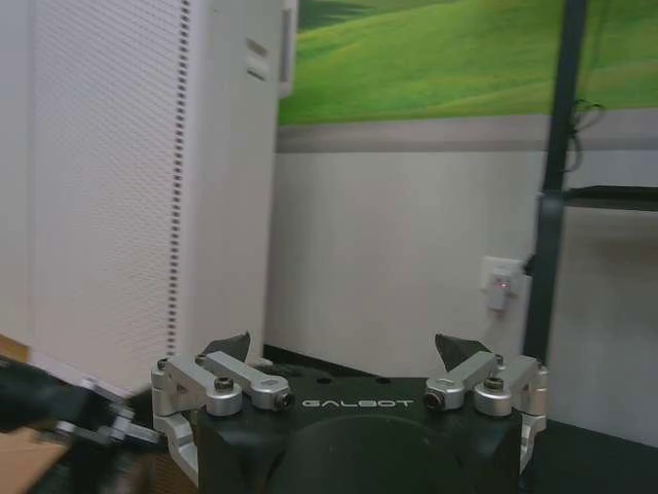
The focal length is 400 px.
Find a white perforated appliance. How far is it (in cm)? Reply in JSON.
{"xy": [156, 97], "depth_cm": 77.3}
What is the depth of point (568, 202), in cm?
71.5
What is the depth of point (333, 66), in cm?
116.7
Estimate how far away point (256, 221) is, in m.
0.961
